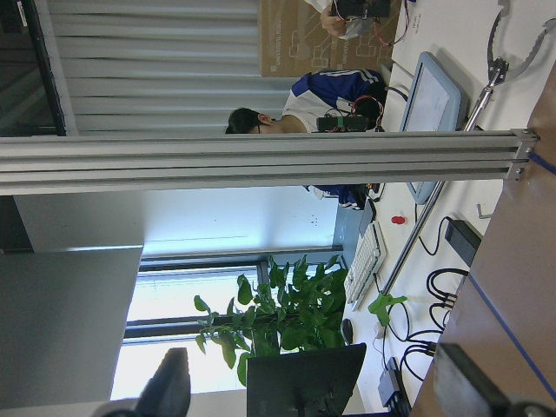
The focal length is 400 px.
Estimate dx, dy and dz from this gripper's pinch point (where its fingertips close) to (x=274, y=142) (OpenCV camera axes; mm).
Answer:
(-19, -136, 319)

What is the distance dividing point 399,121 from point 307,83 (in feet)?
1.745

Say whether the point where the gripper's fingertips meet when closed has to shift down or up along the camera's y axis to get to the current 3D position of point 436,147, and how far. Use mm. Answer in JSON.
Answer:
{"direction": "up", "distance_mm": 135}

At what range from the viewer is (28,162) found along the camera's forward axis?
453 mm

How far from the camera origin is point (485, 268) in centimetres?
64.5

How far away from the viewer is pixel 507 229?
58.8 cm

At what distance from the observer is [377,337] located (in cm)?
133.5

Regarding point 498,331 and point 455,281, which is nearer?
point 498,331

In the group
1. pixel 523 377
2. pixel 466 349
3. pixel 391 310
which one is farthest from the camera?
pixel 391 310

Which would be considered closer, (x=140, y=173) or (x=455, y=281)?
(x=140, y=173)

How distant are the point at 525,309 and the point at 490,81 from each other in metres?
0.388

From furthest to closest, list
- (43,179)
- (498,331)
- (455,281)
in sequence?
(455,281)
(498,331)
(43,179)

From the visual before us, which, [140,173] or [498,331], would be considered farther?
[498,331]

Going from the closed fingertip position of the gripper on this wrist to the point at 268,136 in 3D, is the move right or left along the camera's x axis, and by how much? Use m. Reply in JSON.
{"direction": "left", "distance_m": 0.025}

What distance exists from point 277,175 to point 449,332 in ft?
1.626

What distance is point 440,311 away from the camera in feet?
2.878

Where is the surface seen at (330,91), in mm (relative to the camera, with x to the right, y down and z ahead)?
(188, -434, 1501)

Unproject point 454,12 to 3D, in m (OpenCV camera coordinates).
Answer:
(0.362, -0.406, 0.832)

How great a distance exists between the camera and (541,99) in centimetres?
51.0

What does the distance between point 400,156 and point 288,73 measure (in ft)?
8.293

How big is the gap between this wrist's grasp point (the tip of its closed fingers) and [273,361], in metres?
0.939

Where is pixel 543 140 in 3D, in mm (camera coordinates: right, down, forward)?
(334, -87, 509)

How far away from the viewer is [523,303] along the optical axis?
564 mm

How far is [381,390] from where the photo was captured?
1.275 meters

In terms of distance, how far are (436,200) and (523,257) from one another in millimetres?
309

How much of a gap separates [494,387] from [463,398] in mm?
12

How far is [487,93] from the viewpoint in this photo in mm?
705
